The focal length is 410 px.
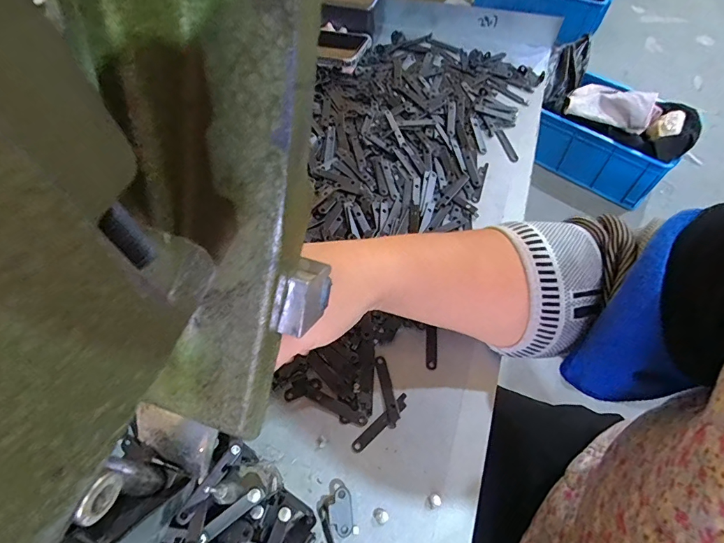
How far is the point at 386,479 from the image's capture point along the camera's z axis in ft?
0.931

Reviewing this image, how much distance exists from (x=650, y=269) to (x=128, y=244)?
0.922ft

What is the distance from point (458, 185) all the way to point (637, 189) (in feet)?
4.125

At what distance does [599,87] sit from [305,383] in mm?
1531

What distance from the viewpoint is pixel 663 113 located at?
1.267m

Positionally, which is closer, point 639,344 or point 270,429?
point 639,344

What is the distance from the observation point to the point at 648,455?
9.83 inches

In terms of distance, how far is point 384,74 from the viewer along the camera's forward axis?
506 mm

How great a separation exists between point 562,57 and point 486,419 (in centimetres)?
161.9

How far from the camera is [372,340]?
332mm

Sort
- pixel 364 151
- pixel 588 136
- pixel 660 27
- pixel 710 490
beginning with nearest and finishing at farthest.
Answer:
pixel 710 490
pixel 364 151
pixel 588 136
pixel 660 27

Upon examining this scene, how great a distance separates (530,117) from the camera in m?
0.474

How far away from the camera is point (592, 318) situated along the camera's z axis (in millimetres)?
284

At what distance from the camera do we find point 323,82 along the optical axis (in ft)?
1.631

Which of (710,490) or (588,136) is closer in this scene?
(710,490)

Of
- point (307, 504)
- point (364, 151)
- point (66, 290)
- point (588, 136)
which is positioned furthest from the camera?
point (588, 136)

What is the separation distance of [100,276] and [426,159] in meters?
0.401

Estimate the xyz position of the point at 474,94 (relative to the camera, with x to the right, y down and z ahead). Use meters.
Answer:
(0.136, -0.214, 0.492)

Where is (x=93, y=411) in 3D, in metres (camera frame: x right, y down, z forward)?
(-0.046, 0.024, 0.070)

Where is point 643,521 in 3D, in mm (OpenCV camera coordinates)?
(153, 135, 220)

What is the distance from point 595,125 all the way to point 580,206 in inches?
10.82

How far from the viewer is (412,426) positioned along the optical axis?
0.302 meters
